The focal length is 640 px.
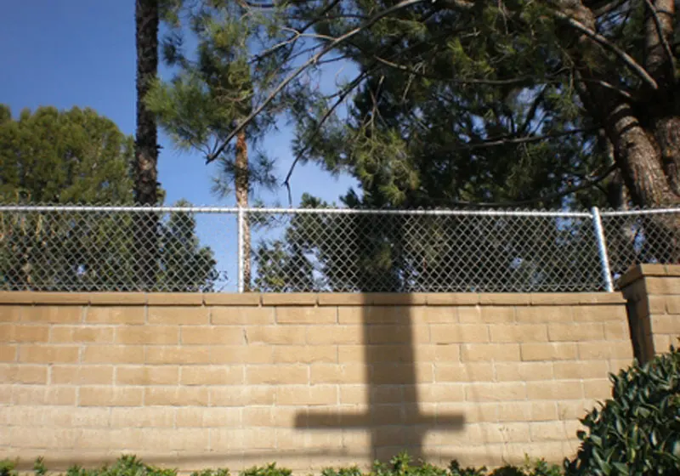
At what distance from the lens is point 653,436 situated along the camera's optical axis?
121 inches

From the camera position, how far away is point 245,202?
807 centimetres

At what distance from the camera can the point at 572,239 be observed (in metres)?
5.70

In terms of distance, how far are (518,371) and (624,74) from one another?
196 inches

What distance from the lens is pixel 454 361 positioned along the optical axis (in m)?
5.17

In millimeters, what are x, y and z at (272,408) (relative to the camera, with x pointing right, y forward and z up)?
(-512, 4883, -1290)

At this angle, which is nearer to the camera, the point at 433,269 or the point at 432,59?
the point at 433,269

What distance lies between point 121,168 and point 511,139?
13347mm

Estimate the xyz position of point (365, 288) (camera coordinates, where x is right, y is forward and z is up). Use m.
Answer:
(0.22, 5.52, -0.43)

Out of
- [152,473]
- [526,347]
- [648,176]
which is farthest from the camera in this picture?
[648,176]

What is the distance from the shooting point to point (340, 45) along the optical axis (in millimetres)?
6891

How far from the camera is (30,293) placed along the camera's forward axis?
16.3 feet

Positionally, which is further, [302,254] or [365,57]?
[365,57]

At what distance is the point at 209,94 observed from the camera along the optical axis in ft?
19.5

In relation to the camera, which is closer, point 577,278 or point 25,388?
point 25,388

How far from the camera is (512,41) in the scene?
625 cm

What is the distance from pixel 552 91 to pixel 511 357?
12.4 ft

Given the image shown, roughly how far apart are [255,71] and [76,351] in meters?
3.23

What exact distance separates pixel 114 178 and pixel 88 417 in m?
14.8

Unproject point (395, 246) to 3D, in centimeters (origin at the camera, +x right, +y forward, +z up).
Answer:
(48, 560, -7)

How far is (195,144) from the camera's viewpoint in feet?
19.6

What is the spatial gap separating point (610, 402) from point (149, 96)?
4.51 metres

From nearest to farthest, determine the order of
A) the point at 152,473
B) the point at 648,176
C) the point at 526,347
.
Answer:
the point at 152,473, the point at 526,347, the point at 648,176
